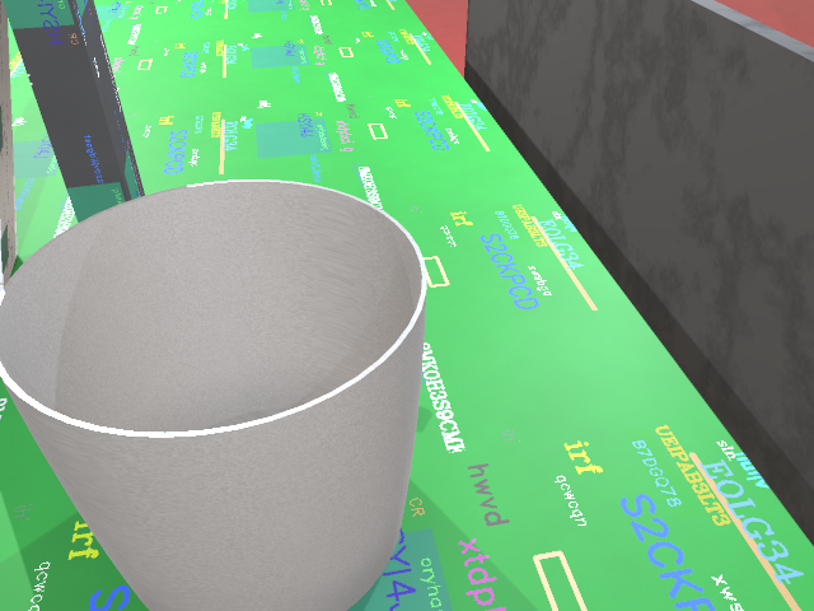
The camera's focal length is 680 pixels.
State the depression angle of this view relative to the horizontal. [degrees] 38
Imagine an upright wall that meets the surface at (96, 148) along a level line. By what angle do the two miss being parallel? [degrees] 0
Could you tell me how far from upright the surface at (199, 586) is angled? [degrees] 5
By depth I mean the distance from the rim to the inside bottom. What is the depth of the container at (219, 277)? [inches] 4.9
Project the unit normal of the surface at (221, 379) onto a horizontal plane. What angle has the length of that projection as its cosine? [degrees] 5
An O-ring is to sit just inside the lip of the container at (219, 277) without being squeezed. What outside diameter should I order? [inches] 5.3
